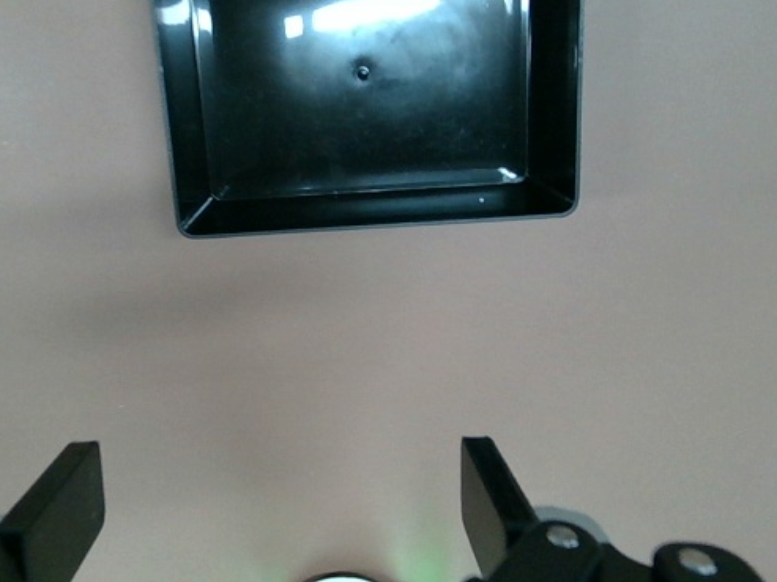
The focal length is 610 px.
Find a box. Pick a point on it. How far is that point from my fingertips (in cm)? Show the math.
Where the fingertips would meet: pixel (282, 450), depth: about 16.4 cm
Box: pixel (178, 101), depth: about 50.8 cm
Forward = object depth - fingertip depth = 50.8 - 16.4 = 34.4 cm
Right of the fingertips: about -10.9 cm
Down from the fingertips: about -16.5 cm
Distance = sqrt(forward^2 + right^2 + down^2) = sqrt(34.4^2 + (-10.9)^2 + (-16.5)^2) = 39.7 cm
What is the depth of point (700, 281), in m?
0.592
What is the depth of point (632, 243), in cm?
58.5
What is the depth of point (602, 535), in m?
0.662
